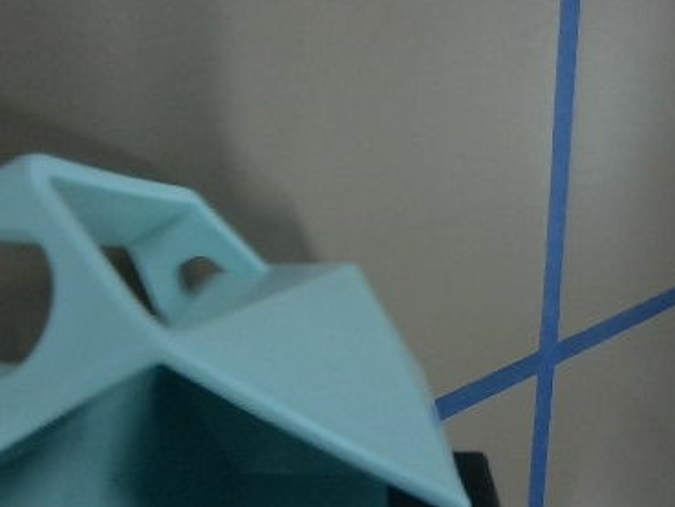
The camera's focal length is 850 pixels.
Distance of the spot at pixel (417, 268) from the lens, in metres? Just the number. 0.267
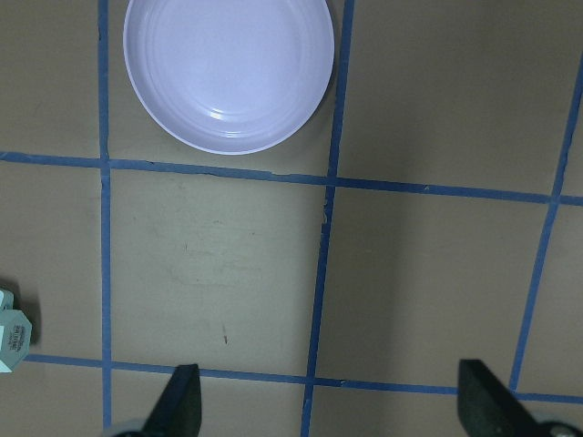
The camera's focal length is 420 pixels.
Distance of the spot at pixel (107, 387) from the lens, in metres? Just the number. 0.508
